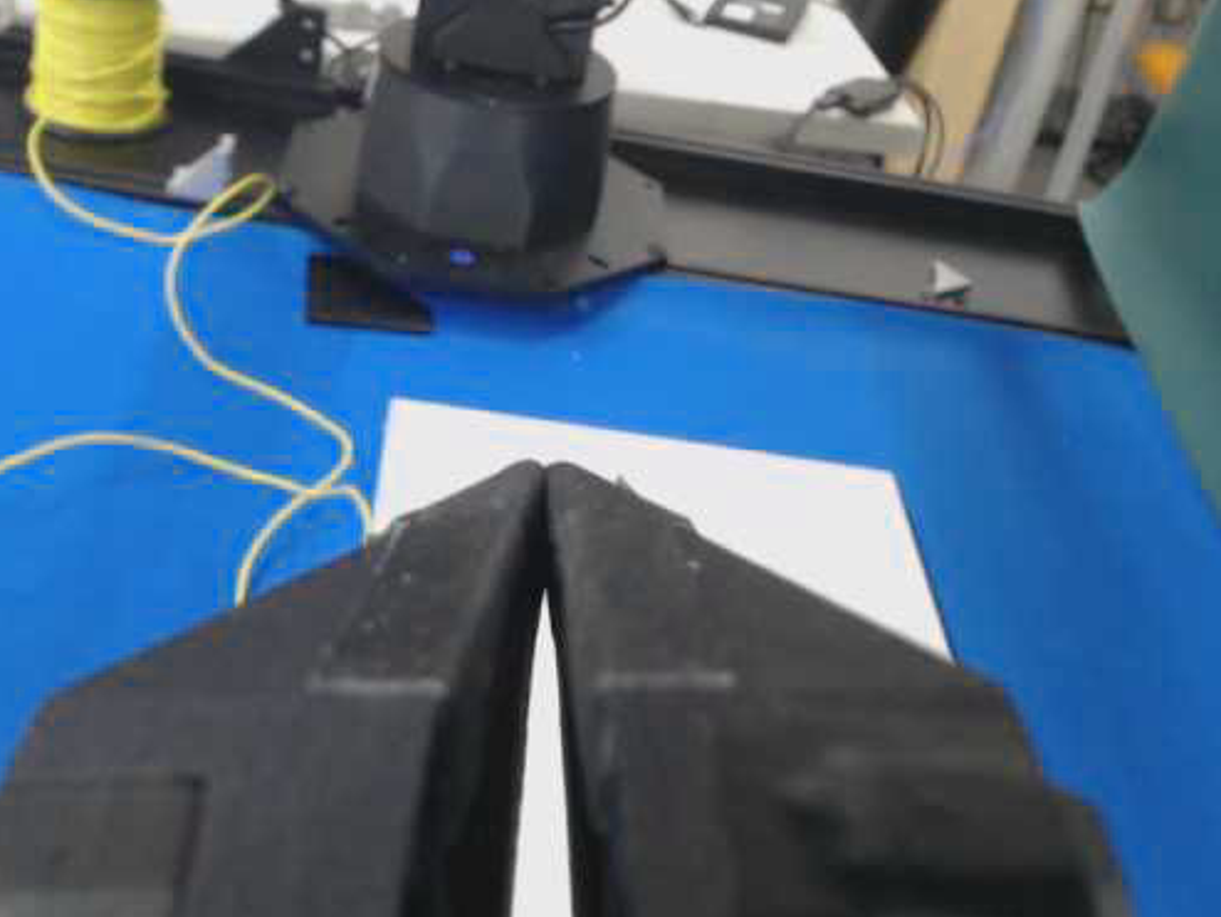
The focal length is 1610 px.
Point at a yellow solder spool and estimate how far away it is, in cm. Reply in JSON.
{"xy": [107, 38], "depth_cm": 83.1}
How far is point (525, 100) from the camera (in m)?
0.729
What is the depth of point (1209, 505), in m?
0.733
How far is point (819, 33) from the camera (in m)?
1.288
